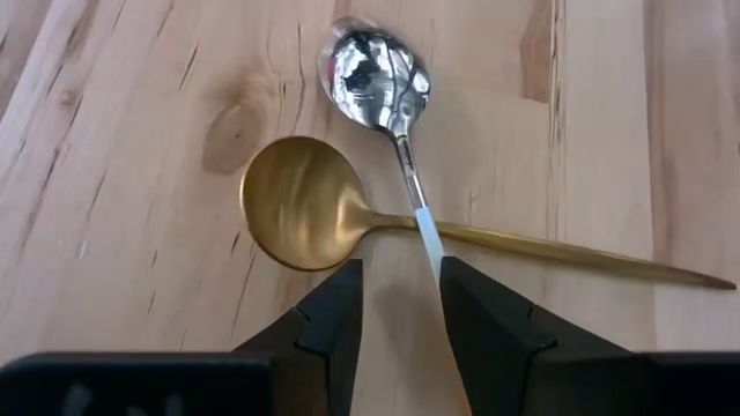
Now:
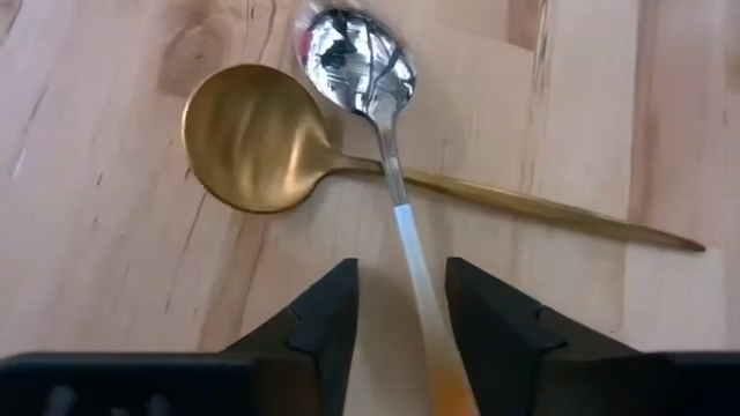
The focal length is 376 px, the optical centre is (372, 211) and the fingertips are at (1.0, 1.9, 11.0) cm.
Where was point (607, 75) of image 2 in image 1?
[619, 123]
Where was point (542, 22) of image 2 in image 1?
[554, 76]
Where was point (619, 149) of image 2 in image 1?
[638, 193]
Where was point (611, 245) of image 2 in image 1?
[640, 287]
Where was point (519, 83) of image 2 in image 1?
[538, 137]
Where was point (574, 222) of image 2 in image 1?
[599, 266]
